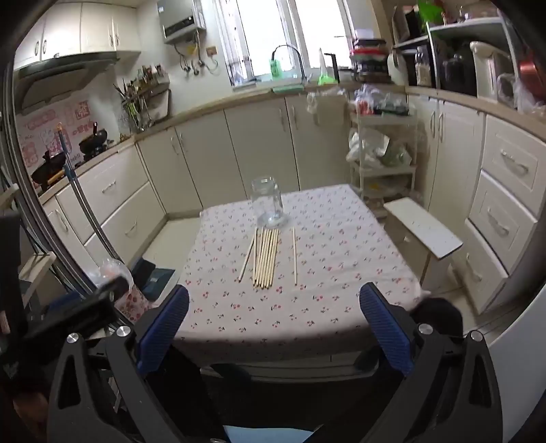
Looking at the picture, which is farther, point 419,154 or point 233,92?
point 233,92

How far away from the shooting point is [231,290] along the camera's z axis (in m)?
0.421

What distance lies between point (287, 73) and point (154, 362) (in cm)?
190.7

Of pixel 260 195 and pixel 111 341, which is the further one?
pixel 260 195

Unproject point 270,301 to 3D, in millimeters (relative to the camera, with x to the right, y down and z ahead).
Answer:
(-8, 138, 384)

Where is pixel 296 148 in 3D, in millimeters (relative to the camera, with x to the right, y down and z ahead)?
(128, -489, 1208)

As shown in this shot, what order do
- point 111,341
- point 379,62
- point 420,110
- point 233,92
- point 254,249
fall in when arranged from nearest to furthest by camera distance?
point 111,341, point 254,249, point 420,110, point 379,62, point 233,92

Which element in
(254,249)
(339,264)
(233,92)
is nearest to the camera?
(339,264)

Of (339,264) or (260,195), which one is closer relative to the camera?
(339,264)

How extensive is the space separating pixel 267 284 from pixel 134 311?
2.400 ft

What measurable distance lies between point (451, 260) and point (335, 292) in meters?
0.776

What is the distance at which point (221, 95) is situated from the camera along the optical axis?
1488mm

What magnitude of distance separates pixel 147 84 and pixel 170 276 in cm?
164.3

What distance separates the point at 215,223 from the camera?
0.653 metres

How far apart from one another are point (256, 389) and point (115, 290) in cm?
66.5

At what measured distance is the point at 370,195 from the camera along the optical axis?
1.092 meters

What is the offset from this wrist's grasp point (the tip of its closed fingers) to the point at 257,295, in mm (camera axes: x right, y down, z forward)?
(-35, 96, 270)

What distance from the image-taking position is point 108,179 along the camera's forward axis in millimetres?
998

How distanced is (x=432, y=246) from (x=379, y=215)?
0.546m

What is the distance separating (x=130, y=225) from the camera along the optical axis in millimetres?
1202

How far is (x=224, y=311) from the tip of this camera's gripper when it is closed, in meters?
0.294

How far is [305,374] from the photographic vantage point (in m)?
0.588

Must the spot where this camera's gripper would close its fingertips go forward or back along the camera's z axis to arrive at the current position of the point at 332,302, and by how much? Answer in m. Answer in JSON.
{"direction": "forward", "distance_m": 0.222}

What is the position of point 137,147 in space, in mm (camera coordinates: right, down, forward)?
(-1041, -610, 1249)

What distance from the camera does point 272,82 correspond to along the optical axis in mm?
1408

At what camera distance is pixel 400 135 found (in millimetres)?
899

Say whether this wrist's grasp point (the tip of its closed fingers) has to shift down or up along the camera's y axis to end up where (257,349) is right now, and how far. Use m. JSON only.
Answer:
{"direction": "down", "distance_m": 0.179}
